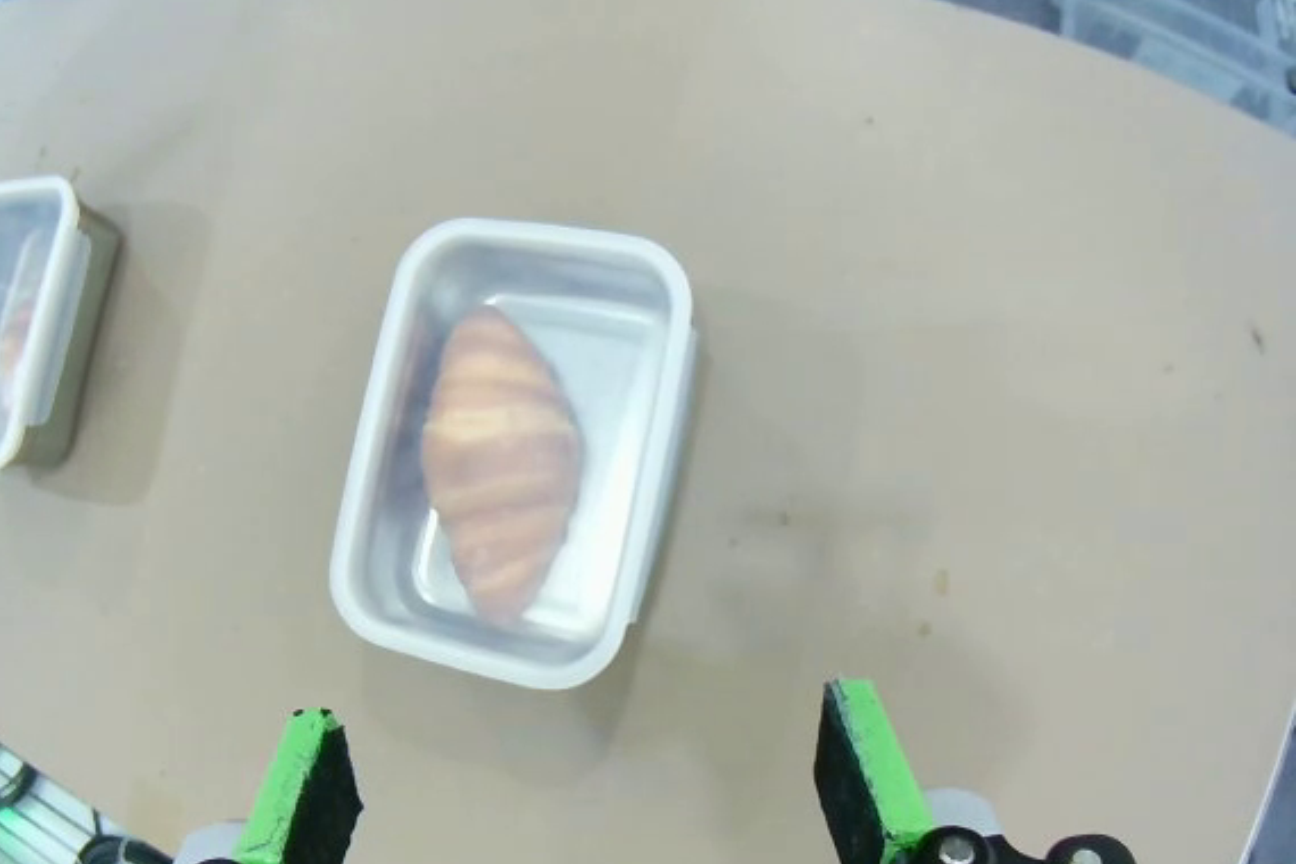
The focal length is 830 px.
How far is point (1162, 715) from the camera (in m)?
0.32
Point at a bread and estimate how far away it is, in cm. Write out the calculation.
Position in the image: (501, 437)
Endpoints: (467, 592), (531, 341)
Apparent size = √((531 − 467)² + (592 − 341)²) = 259 px
Real size ≈ 12.1 cm
Depth = focal length × real size ÷ apparent size = 830 × 12.1 ÷ 259 = 38.8 cm
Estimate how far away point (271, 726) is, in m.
0.42
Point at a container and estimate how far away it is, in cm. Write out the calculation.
Position in the image: (601, 301)
Endpoints: (467, 668), (567, 227)
Apparent size = √((567 − 467)² + (668 − 227)²) = 452 px
Real size ≈ 19.9 cm
Depth = focal length × real size ÷ apparent size = 830 × 19.9 ÷ 452 = 36.5 cm
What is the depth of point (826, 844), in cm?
35.7
